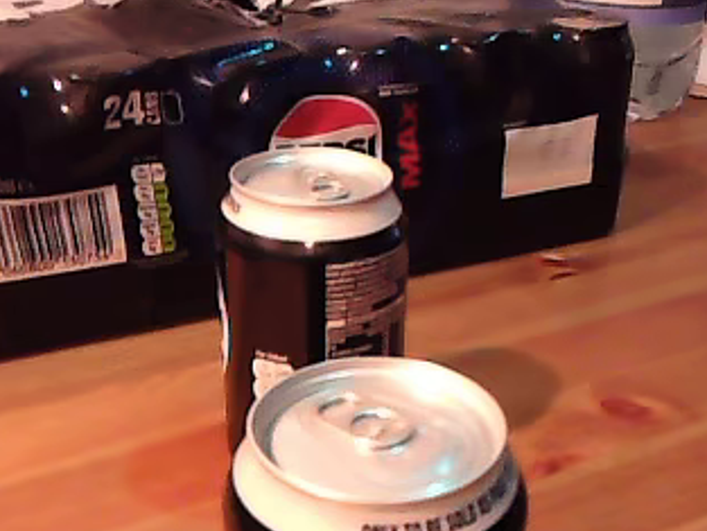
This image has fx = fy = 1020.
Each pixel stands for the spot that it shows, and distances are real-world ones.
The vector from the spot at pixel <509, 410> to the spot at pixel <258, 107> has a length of 6.9 in.
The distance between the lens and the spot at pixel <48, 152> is 17.1 in.
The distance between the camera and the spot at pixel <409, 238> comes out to 20.8 in.
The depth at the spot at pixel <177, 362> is 18.0 in.
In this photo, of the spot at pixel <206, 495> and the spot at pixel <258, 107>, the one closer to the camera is the spot at pixel <206, 495>.
